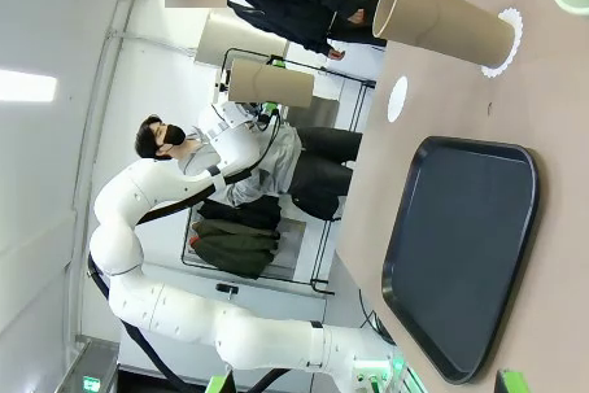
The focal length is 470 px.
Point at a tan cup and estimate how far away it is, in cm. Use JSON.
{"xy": [419, 16], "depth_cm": 47.4}
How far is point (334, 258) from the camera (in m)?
4.729
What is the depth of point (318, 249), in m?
4.693
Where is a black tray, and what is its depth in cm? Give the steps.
Location: (471, 192)
Edge pixels: (427, 355), (486, 143)
Size in pixels = √((486 − 427)² + (355 − 143)²) = 220 px
Real size ≈ 26.4 cm
Distance from the camera = focal length × real size / size in pixels = 470 × 26.4 / 220 = 56.4 cm
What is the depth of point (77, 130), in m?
3.322
